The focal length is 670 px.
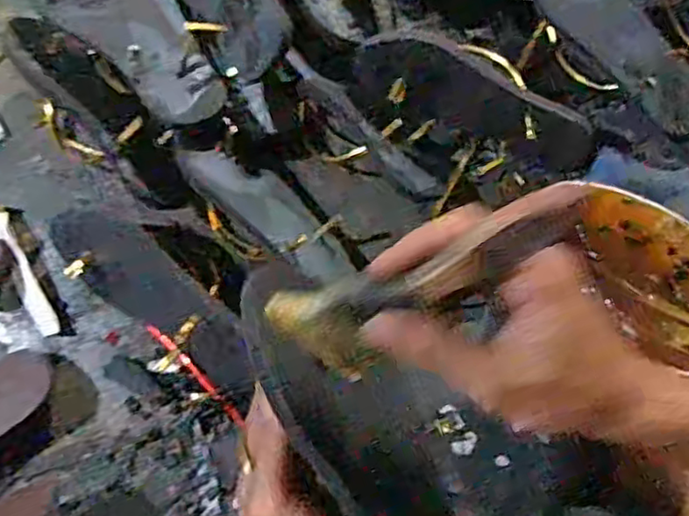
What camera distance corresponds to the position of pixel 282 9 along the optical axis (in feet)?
2.089

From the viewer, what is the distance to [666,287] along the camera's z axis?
0.536 m

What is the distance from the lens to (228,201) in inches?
24.62

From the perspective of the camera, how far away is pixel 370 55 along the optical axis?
2.095ft

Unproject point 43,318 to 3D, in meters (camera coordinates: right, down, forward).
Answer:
(-0.277, 0.059, 0.675)

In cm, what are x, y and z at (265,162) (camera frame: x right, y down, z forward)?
(-6.9, -8.9, 65.4)

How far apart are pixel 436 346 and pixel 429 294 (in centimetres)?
2.9

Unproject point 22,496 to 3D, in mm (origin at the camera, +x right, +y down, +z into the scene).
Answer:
(-264, 202, 596)

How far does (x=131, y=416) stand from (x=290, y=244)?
218 mm

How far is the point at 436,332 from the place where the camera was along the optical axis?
11.86 inches

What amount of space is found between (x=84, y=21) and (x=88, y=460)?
1.286 ft

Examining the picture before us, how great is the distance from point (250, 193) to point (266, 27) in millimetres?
153

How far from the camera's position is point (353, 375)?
0.332m

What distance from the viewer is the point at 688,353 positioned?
0.495 m

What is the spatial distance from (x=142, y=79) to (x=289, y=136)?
135mm

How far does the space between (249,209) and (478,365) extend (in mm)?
365

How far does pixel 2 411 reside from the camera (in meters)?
0.633

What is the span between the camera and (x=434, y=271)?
0.286m
